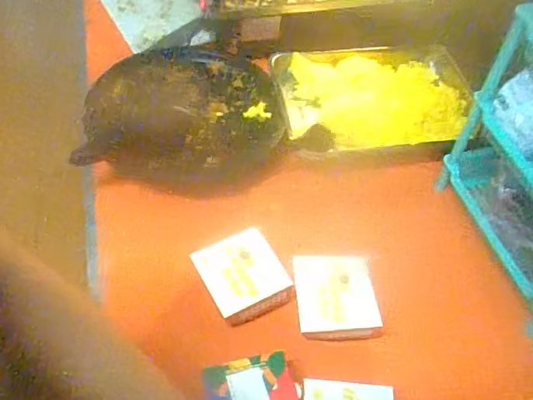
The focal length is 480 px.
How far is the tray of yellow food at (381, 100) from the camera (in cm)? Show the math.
Edges: (285, 105), (473, 98)
Physical size: about 35.6 cm
Size in pixels = sqrt((473 - 285)^2 + (105 - 98)^2) = 188 px
Depth = focal length * physical size / size in pixels = 480 * 35.6 / 188 = 90.9 cm
